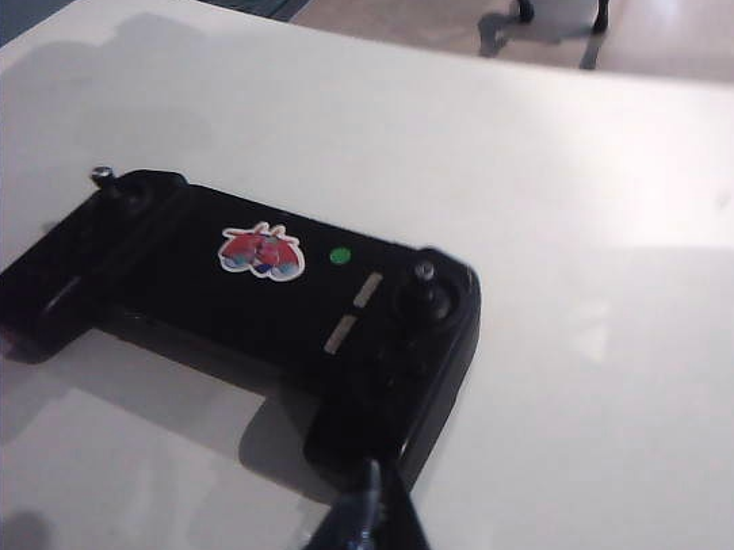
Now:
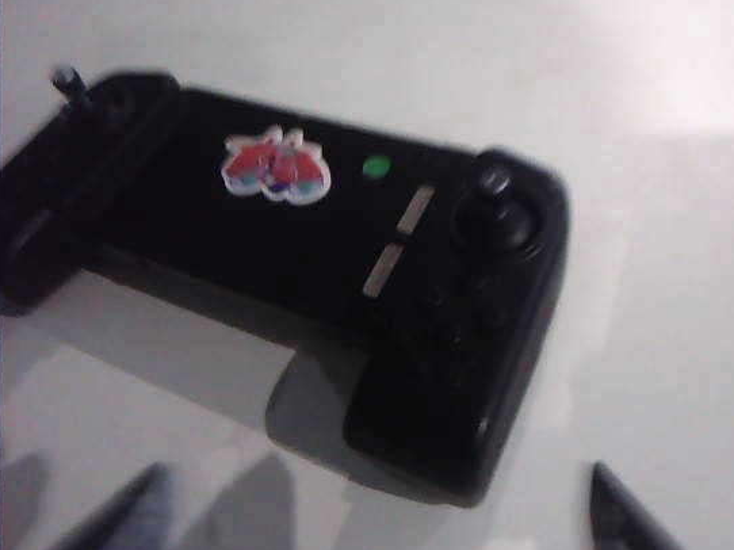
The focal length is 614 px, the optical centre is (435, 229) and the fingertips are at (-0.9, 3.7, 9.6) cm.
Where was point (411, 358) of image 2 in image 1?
[357, 395]
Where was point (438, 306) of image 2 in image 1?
[379, 360]
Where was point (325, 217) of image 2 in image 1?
[298, 291]
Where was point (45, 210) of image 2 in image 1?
[76, 276]
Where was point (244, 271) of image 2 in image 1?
[232, 330]
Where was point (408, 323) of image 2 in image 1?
[356, 371]
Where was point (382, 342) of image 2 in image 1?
[336, 384]
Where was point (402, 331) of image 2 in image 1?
[352, 376]
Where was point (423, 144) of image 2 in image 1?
[377, 240]
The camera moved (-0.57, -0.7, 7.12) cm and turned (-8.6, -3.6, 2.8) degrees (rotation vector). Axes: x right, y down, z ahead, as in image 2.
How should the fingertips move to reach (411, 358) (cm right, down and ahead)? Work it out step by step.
In image 1: (357, 395)
Lens distortion: small
Corrected for the turn = (357, 395) rotated by (8.6, 3.6, -2.8) degrees = (403, 301)
Parallax in y = 301 − 358 = -57 px
Pixels from centre = 301 − 229 = 72 px
Depth = (focal length × move down − pixels from centre × move ahead) ÷ parallax = (614 × (-0.7) − 72 × 7.12) ÷ (-57) = (-429.8 − 512.64) ÷ (-57) = -942.44 ÷ (-57) = 16.5 cm
Right of the camera = (x − centre x) × depth ÷ focal length = (411 − 435) × 16.5 ÷ 614 = -0.6 cm
Down from the camera = (y − centre y) × depth ÷ focal length = (358 − 229) × 16.5 ÷ 614 = 3.5 cm
From the fingertips = (right, down, depth) − fingertips = (-0.6, 3.5, 16.5) − (-0.9, 3.7, 9.6) = (0.3, -0.2, 6.9) cm
Between the fingers? no
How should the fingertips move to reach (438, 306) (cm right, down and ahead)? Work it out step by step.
In image 1: (379, 360)
Lens distortion: small
Corrected for the turn = (379, 360) rotated by (8.6, 3.6, -2.8) degrees = (423, 267)
Parallax in y = 267 − 306 = -39 px
Pixels from centre = 267 − 229 = 38 px
Depth = (focal length × move down − pixels from centre × move ahead) ÷ parallax = (614 × (-0.7) − 38 × 7.12) ÷ (-39) = (-429.8 − 270.56) ÷ (-39) = -700.36 ÷ (-39) = 18.0 cm
Right of the camera = (x − centre x) × depth ÷ focal length = (438 − 435) × 18.0 ÷ 614 = 0.1 cm
Down from the camera = (y − centre y) × depth ÷ focal length = (306 − 229) × 18.0 ÷ 614 = 2.3 cm
From the fingertips = (right, down, depth) − fingertips = (0.1, 2.3, 18.0) − (-0.9, 3.7, 9.6) = (1.0, -1.4, 8.4) cm
Between the fingers? no
